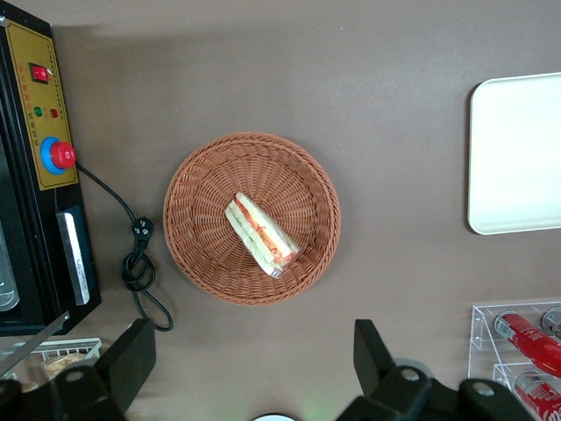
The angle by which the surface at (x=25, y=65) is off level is 88°.
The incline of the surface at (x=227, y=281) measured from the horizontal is 53°.
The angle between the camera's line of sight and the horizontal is 78°.
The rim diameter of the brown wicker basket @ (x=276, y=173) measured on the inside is 27.5cm.
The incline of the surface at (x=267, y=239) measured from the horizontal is 46°.
